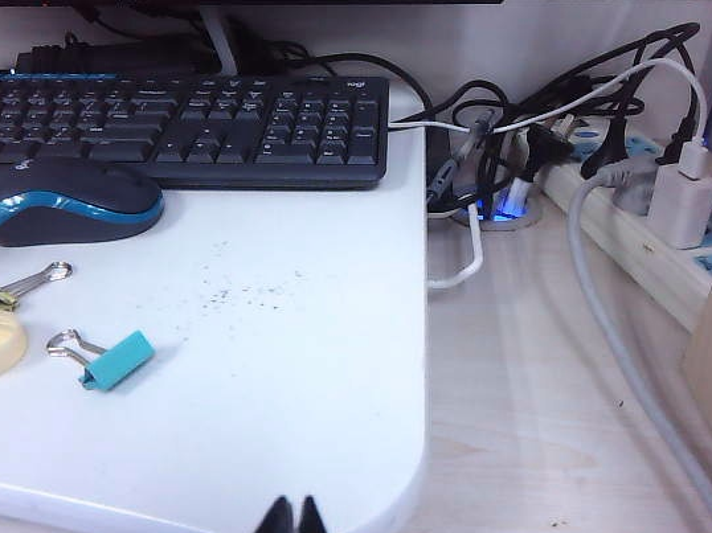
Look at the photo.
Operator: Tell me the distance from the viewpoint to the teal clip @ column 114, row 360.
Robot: Roughly 9.3 in
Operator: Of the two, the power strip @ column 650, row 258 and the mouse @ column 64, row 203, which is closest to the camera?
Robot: The mouse
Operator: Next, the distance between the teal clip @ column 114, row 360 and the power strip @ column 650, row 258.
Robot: Roughly 12.2 in
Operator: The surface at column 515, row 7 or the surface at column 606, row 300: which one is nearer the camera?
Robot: The surface at column 606, row 300
